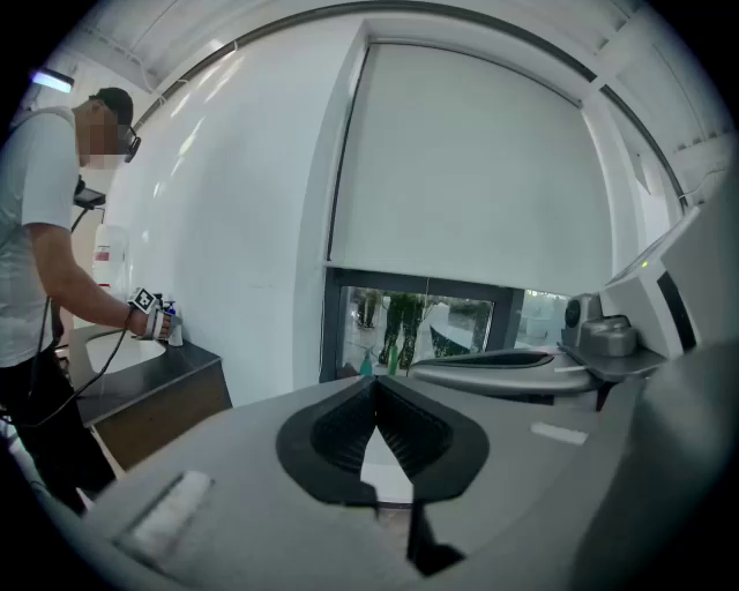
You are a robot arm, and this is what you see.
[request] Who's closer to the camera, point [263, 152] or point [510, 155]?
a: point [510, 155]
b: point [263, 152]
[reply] b
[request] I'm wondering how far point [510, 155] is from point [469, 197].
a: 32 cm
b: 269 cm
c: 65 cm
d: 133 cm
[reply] a
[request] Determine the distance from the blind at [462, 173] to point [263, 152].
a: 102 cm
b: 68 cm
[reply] b
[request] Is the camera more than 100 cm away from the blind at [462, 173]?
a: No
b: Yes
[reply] a
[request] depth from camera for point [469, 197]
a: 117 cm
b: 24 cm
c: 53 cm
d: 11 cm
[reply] c
